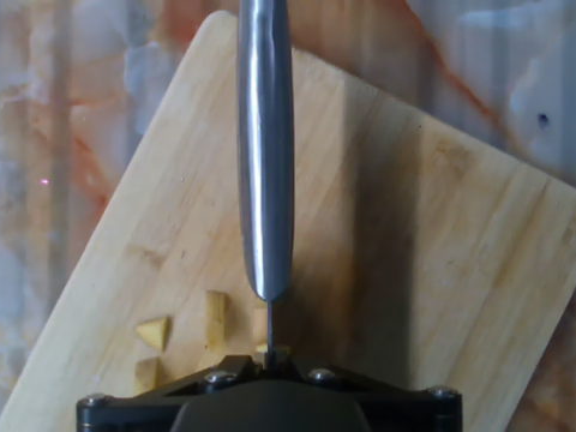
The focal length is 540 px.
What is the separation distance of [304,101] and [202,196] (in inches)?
2.83

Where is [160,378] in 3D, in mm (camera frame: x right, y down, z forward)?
(-65, 83, 276)

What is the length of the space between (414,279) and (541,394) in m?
0.100

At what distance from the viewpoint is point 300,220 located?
0.917ft

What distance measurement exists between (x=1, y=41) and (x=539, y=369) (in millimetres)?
342

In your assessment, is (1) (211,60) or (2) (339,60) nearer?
(1) (211,60)

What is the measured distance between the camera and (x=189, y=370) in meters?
0.277

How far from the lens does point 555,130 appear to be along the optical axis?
0.989 ft

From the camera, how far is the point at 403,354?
0.282m

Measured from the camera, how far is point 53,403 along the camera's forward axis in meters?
0.274

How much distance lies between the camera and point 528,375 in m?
0.286

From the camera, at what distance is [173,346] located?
27.7 cm

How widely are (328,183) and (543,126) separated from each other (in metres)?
0.125

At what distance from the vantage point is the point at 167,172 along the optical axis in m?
0.276

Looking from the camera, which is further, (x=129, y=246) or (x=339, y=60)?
(x=339, y=60)

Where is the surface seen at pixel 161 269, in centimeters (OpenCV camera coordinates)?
(-6.5, 2.7, 27.6)

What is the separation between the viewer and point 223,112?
27.8cm

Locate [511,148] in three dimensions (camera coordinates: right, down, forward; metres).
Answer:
(0.123, -0.037, 0.300)

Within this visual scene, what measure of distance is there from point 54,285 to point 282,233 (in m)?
0.184

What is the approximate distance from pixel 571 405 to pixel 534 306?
0.211 feet
